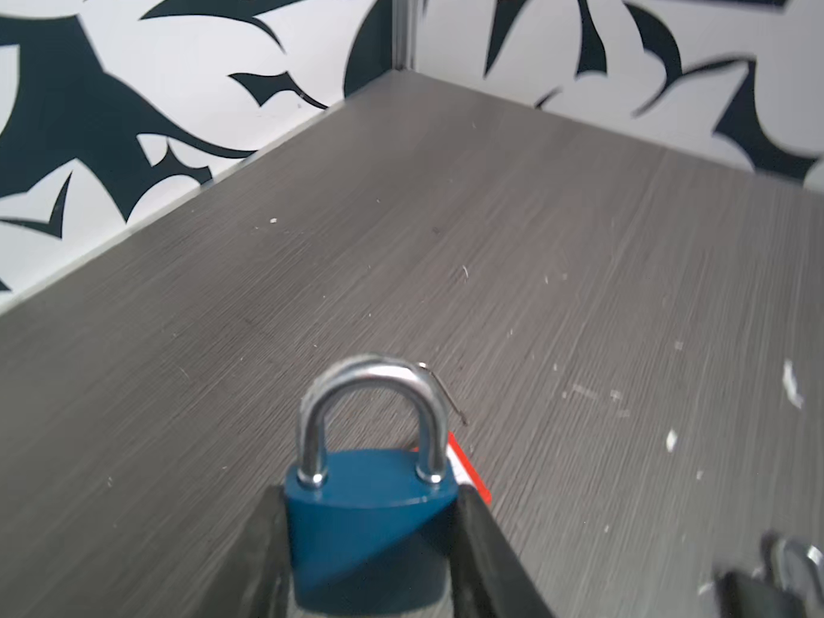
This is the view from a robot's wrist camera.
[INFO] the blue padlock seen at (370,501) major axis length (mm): 55
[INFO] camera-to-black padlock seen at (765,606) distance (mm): 207
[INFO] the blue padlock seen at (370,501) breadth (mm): 37
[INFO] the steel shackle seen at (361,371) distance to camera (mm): 79
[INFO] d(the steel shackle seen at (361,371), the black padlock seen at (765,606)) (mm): 280
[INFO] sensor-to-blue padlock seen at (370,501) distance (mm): 84
